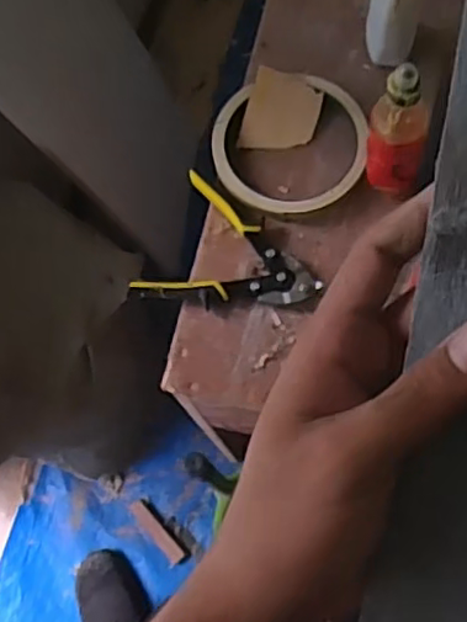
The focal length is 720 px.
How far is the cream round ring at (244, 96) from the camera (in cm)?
83.3
